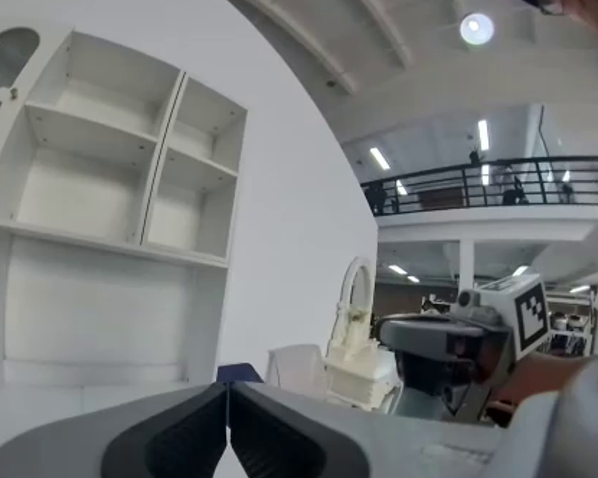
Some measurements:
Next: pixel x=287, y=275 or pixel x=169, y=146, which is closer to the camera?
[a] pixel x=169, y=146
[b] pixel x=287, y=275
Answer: [a] pixel x=169, y=146
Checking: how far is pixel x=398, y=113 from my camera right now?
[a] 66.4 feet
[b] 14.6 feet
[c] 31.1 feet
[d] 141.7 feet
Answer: [b] 14.6 feet
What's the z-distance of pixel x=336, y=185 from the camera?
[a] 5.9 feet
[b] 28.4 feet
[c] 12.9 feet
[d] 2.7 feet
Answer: [a] 5.9 feet
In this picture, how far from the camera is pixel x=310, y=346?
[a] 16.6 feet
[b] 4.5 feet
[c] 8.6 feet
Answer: [b] 4.5 feet
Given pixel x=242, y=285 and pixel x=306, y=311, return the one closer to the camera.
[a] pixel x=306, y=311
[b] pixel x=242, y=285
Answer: [b] pixel x=242, y=285
